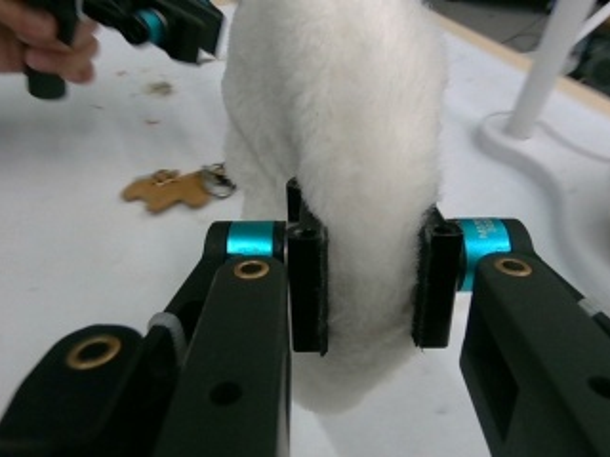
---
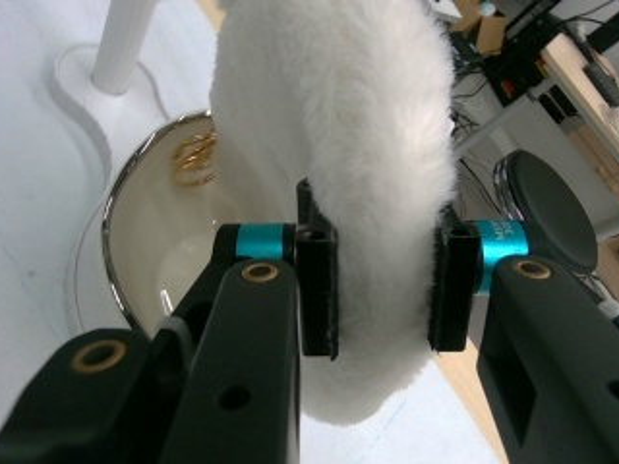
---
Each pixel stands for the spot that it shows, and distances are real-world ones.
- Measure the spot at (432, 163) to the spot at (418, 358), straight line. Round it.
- ~2 inches
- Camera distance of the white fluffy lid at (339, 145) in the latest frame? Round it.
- The white fluffy lid at (339, 145) in the latest frame sits about 4 inches away.
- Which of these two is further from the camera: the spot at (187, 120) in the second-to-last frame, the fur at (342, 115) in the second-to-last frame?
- The spot at (187, 120) in the second-to-last frame, by depth.
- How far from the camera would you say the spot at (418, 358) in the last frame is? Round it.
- The spot at (418, 358) in the last frame sits about 4 inches away.
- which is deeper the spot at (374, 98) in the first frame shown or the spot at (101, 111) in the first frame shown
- Looks like the spot at (101, 111) in the first frame shown.
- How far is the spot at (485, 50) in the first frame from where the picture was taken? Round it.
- Roughly 18 inches.
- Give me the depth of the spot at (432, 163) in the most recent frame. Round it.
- The camera is 4 inches from the spot at (432, 163) in the most recent frame.
